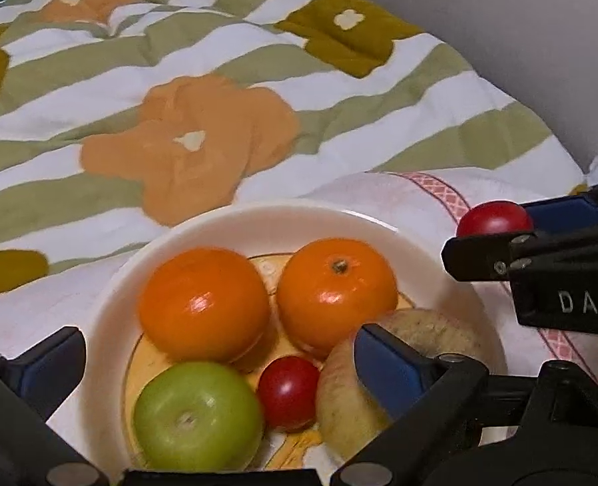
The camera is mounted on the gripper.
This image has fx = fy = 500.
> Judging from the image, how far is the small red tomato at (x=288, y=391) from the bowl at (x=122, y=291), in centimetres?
9.4 centimetres.
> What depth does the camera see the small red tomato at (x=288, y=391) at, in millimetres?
206 millimetres.
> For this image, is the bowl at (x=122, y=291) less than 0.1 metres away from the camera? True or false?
False.
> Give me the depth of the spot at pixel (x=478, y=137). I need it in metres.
0.594 metres.
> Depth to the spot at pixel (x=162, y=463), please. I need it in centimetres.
17.6 centimetres.
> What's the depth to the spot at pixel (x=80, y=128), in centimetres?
61.9 centimetres.
